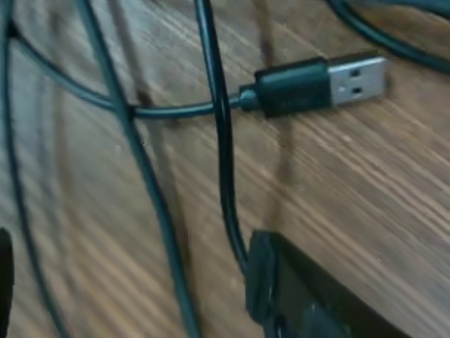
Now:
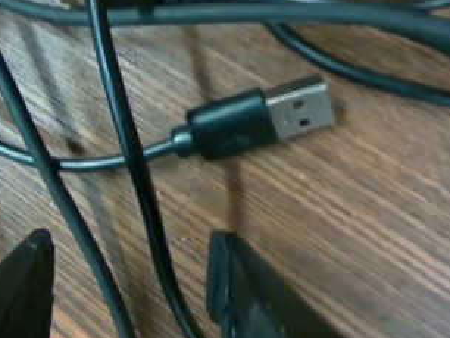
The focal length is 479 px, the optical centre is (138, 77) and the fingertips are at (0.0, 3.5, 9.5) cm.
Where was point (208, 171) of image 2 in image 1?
[263, 128]
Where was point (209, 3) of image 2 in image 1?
out of view
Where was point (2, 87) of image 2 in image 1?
[92, 39]
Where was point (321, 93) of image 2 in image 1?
[376, 65]
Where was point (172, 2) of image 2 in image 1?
out of view
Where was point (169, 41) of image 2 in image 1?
[240, 11]
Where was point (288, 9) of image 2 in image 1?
out of view
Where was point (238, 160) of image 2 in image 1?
[291, 121]
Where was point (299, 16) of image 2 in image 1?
out of view
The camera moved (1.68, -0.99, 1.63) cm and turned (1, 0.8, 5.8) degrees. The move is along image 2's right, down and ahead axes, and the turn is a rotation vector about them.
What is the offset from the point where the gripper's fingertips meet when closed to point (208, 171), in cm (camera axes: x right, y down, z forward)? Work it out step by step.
Match in image 1: (263, 128)
Lens distortion: small
Without the rotation = (263, 128) rotated by (-1, -0.8, -5.8) degrees = (261, 124)
Disparity in x = 261 − 208 = 53 px
Pixels from centre = 261 − 138 = 123 px
Depth = (focal length × move right − pixels from centre × move ahead) / disparity = (479 × 1.68 − 123 × 1.63) / 53 = (804.72 − 200.49) / 53 = 604.23 / 53 = 11.4 cm
Right of the camera = (x − centre x) × depth / focal length = (208 − 138) × 11.4 / 479 = 1.7 cm
Down from the camera = (y − centre y) × depth / focal length = (171 − 77) × 11.4 / 479 = 2.2 cm
From the fingertips = (right, down, depth) − fingertips = (1.7, 2.2, 11.4) − (0.0, 3.5, 9.5) = (1.7, -1.3, 1.9) cm
Between the fingers? no
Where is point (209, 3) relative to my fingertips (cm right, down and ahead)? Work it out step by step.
Match in image 1: out of view, so can't triangulate
Estimated depth ≈ 10.6 cm
Right of the camera = (x − centre x) × depth / focal length = (209 − 138) × 10.6 / 479 = 1.6 cm
Down from the camera = (y − centre y) × depth / focal length = (3 − 77) × 10.6 / 479 = -1.6 cm
From the fingertips = (right, down, depth) − fingertips = (1.6, -1.6, 10.6) − (0.0, 3.5, 9.5) = (1.6, -5.1, 1.1) cm
Between the fingers? no
